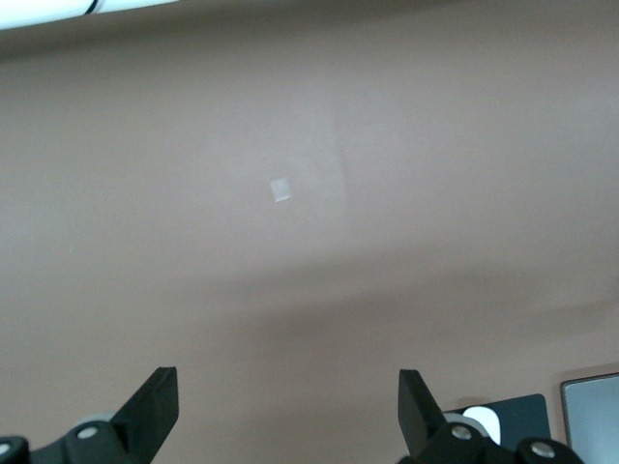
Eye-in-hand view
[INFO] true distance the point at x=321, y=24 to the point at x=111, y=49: 30.0 cm
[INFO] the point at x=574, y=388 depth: 55.6 cm
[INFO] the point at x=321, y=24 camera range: 52.3 cm
